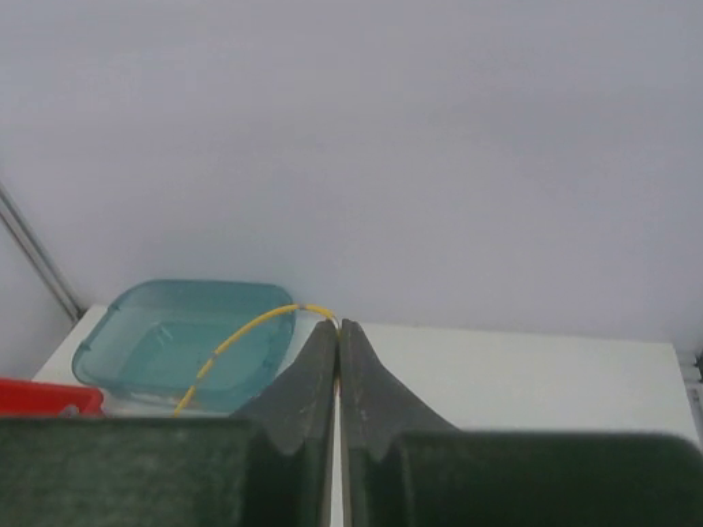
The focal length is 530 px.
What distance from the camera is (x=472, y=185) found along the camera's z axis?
29.34 inches

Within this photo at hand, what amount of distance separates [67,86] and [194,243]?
1.036 ft

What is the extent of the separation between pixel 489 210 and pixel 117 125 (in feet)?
1.892

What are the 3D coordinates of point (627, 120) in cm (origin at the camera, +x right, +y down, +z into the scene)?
(33.0, -17.1, 63.8)

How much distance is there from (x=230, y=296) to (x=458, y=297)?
420mm

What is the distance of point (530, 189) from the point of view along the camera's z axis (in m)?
0.730

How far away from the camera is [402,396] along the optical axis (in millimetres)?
91

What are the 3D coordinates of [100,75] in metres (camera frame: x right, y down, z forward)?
(-0.363, -0.272, 0.757)

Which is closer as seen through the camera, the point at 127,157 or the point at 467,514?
the point at 467,514

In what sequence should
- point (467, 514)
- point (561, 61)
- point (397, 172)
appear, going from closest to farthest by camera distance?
1. point (467, 514)
2. point (561, 61)
3. point (397, 172)

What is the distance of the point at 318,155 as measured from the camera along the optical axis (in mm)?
768

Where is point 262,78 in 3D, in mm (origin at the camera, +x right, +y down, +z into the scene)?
(-119, -248, 706)

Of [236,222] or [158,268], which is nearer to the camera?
[236,222]

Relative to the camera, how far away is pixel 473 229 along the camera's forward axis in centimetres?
79.5

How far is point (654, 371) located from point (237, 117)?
0.736 meters

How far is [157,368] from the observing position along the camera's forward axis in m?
0.977

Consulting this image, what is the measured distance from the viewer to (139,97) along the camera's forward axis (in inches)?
30.21

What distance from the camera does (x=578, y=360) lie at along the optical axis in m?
0.856

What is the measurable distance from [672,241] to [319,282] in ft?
1.783

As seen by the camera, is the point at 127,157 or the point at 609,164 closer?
the point at 609,164

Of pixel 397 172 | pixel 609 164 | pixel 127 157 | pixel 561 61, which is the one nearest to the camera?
pixel 561 61

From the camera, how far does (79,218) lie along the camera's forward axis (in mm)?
972

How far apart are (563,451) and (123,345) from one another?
1.067 metres
